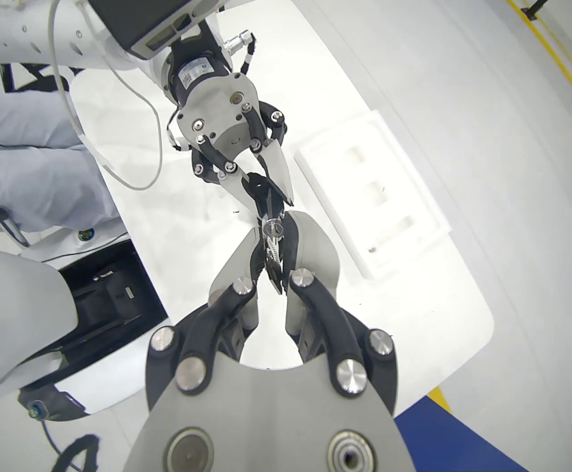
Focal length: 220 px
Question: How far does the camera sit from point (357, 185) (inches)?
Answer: It's roughly 17.3 inches from the lens.

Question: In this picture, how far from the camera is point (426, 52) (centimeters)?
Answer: Roughly 127.5 centimeters.

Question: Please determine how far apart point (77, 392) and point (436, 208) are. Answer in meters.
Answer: 1.045 meters

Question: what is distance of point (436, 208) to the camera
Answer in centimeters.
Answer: Roughly 44.1 centimeters from the viewpoint.

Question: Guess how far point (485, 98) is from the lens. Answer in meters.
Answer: It's roughly 1.268 meters from the lens.

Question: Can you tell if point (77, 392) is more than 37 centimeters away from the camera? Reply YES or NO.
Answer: YES

